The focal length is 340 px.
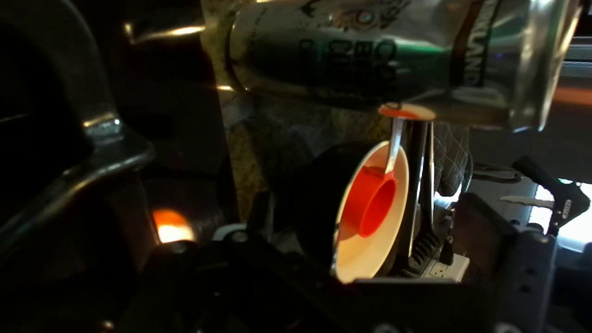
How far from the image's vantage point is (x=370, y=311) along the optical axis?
7.3 centimetres

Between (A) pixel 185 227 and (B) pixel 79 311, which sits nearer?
(B) pixel 79 311

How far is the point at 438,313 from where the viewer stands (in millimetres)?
84

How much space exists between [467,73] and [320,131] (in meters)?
0.171

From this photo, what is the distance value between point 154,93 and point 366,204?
6.08 inches

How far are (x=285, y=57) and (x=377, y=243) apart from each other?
177 mm

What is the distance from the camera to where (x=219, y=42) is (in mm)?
189

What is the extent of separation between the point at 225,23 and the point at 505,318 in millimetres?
184

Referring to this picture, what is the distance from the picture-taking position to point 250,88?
0.202 meters

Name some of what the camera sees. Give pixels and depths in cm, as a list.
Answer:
- silver can (383,50): 13.4 cm
- red cup (366,200): 24.2 cm
- bowl (370,258): 27.0 cm

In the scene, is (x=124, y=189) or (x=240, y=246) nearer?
(x=240, y=246)

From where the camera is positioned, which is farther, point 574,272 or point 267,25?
point 267,25

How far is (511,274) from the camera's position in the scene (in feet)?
0.291

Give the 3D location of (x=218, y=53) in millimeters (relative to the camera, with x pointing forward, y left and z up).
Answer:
(190, 45, 64)

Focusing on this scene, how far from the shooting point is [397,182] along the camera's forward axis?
27.5cm

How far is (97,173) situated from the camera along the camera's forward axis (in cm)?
9.9

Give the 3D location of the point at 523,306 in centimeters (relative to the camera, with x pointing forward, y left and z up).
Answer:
(7.6, -5.0, -3.1)

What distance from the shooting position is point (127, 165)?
0.105 m
